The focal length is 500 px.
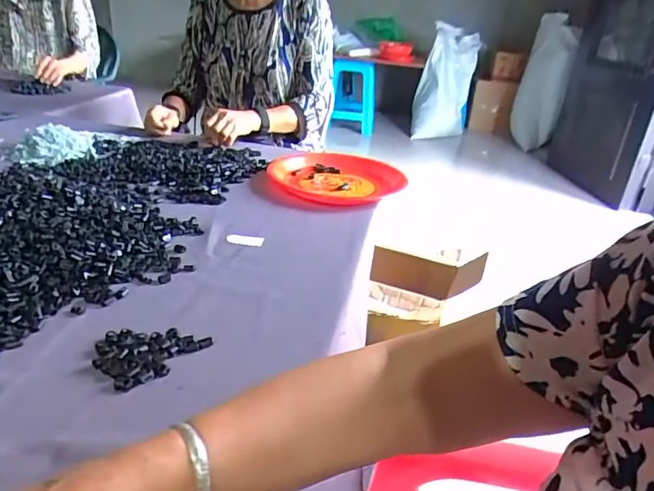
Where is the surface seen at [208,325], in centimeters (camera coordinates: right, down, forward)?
(-12.5, 8.5, 52.5)

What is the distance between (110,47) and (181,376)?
1.680 m

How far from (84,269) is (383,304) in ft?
2.505

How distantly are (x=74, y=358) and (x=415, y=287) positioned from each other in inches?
34.42

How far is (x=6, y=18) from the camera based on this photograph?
5.427 ft

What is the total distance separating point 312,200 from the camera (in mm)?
842

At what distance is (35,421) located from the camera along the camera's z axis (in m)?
0.396

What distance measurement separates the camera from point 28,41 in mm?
1715

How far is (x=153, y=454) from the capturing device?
0.273 meters

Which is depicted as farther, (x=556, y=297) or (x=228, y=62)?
(x=228, y=62)

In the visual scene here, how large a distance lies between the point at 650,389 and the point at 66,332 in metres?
0.491

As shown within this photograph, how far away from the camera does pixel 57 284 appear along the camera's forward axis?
54.5 cm

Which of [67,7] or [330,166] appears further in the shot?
[67,7]

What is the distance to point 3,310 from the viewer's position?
504 millimetres

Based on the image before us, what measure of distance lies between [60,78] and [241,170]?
35.71 inches

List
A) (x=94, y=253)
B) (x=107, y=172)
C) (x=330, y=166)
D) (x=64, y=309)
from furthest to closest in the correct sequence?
(x=330, y=166) > (x=107, y=172) > (x=94, y=253) > (x=64, y=309)

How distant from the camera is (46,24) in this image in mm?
1688

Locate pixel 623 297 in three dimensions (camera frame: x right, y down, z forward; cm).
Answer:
(15.0, 2.6, 25.1)

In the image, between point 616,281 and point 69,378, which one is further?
point 69,378

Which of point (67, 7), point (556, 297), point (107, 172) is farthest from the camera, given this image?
point (67, 7)

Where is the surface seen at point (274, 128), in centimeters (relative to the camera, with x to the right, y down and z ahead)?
(-12.8, -28.4, 120.9)

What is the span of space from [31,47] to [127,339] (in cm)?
168.6

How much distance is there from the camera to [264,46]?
1.262m
